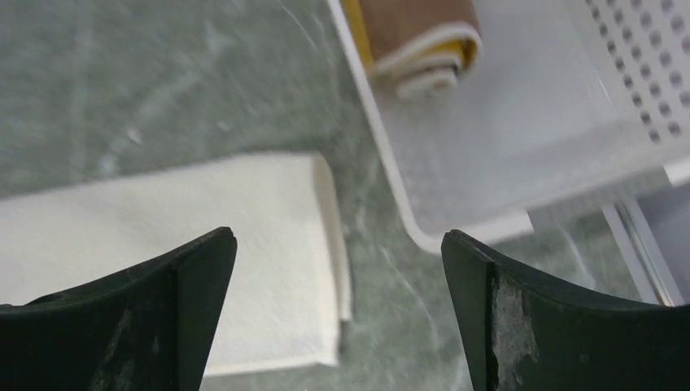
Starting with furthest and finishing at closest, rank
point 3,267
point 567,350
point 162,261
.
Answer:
point 3,267, point 162,261, point 567,350

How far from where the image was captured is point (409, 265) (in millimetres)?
270

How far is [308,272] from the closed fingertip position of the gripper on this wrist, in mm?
133

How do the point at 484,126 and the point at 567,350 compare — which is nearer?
the point at 567,350

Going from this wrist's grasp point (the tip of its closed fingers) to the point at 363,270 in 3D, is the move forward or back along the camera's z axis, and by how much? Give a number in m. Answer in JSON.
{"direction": "forward", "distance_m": 0.121}

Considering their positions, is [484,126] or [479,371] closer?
[479,371]

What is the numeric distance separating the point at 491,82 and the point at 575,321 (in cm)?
26.4

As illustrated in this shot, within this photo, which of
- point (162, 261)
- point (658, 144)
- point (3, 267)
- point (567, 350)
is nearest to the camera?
point (567, 350)

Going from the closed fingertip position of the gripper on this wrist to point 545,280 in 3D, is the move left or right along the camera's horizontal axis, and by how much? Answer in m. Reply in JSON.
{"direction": "right", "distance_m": 0.054}

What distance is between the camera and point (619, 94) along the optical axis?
0.272m

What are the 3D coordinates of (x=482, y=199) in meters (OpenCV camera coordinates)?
(0.101, 0.005, 0.272)

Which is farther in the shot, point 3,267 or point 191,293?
point 3,267

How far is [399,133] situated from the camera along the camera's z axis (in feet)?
0.928

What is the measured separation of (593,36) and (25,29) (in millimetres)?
488

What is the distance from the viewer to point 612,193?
0.649 ft

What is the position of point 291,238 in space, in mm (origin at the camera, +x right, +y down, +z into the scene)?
(-47, 35, 277)

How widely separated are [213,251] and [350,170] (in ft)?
0.554

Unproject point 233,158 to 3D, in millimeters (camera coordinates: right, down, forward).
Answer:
(-96, -29, 289)

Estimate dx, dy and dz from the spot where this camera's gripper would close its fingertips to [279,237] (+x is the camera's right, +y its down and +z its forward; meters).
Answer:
(-0.051, 0.015, 0.128)

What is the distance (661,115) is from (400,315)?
0.239 meters

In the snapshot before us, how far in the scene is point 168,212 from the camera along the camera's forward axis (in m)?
0.284

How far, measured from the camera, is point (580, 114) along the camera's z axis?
278 millimetres

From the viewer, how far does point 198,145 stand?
29.2 centimetres

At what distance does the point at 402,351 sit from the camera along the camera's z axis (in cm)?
26.0

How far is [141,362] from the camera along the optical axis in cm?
8.4

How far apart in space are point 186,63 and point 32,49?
0.470 ft

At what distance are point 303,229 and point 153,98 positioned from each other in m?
0.172
